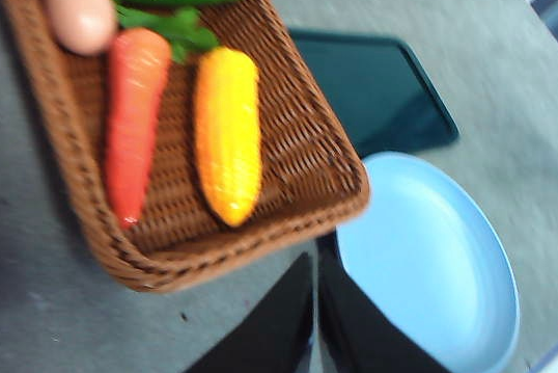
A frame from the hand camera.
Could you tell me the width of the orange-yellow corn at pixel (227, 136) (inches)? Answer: about 1.8 inches
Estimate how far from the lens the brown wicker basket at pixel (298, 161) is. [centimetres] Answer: about 37.1 centimetres
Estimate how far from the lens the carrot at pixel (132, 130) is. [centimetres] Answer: about 29.5 centimetres
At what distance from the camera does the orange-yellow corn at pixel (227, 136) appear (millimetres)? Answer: about 316 millimetres
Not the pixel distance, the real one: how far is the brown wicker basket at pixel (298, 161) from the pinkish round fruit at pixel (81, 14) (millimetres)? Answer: about 182 millimetres
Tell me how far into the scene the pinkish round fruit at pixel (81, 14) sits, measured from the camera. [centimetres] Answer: about 31.3 centimetres
